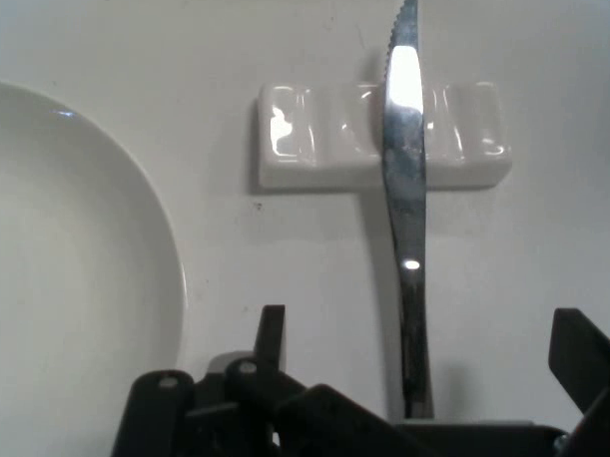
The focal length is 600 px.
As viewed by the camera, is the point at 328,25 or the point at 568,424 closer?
the point at 568,424

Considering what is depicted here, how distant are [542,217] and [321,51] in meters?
0.121

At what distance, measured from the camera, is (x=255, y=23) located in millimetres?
275

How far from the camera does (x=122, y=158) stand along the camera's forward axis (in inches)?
8.84

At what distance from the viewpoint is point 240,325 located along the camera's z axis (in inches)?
9.31

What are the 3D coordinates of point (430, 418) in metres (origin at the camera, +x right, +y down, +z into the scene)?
(0.047, 0.071, 0.227)

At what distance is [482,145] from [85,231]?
16.1 cm

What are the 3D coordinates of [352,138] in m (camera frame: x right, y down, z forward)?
(0.019, -0.036, 0.241)

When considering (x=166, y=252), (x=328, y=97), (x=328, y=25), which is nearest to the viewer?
(x=166, y=252)

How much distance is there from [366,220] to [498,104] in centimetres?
7.2

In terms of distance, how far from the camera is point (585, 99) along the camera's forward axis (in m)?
0.276

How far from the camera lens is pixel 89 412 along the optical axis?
0.715ft

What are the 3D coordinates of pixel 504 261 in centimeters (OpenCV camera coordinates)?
(8.3, 1.4, 25.2)

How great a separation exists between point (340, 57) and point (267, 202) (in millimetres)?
76

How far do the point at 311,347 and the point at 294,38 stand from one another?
0.455 feet

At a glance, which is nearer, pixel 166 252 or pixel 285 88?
pixel 166 252

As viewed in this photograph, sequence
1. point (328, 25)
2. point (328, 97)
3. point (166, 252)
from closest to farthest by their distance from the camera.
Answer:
point (166, 252), point (328, 97), point (328, 25)

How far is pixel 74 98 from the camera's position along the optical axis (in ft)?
0.848

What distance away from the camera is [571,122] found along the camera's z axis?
0.895ft

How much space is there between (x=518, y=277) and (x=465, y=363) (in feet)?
0.141

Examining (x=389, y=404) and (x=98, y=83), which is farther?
(x=98, y=83)

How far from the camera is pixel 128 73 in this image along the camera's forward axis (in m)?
0.263

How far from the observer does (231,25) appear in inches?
10.78
